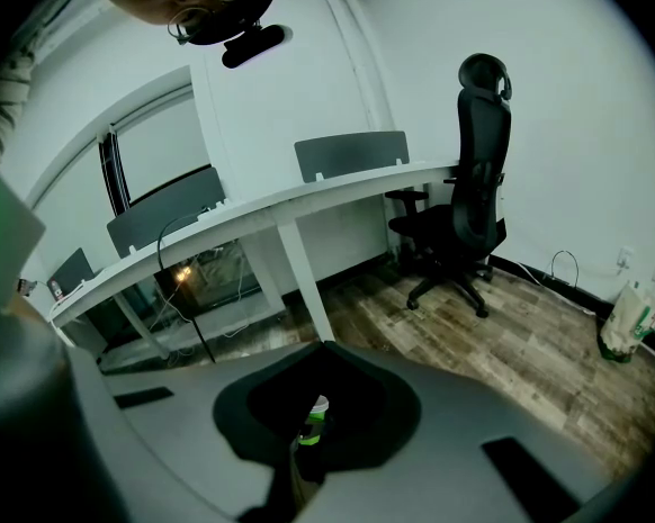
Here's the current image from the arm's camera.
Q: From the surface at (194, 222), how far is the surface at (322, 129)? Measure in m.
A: 0.942m
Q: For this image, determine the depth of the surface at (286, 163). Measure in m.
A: 0.924m
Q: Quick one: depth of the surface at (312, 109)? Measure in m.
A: 0.858m
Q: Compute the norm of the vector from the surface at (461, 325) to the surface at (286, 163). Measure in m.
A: 1.328m
